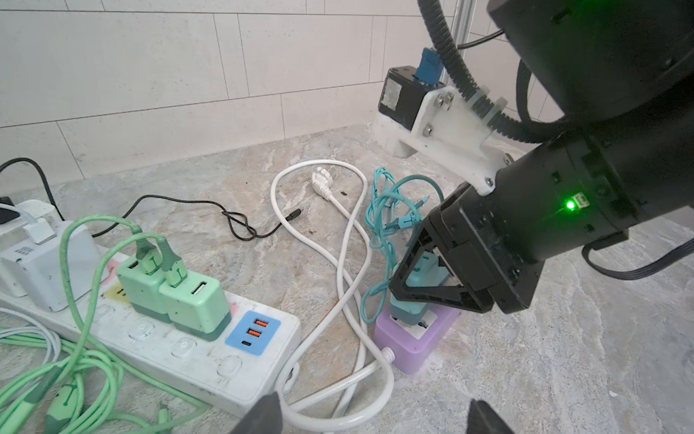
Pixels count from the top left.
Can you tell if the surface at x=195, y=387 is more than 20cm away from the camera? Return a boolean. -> true
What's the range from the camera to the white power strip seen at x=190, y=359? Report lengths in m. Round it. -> 0.25
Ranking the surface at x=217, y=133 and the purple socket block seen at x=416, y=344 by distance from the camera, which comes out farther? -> surface at x=217, y=133
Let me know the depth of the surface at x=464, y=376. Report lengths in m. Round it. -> 0.27
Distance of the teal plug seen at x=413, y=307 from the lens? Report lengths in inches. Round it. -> 10
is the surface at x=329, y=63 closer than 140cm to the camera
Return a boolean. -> true
